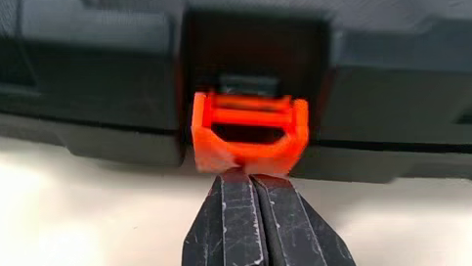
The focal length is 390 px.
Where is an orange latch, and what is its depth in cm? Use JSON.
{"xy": [256, 134], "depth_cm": 9.6}
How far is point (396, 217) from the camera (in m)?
0.133
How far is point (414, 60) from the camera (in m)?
0.085
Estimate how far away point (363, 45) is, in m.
0.085
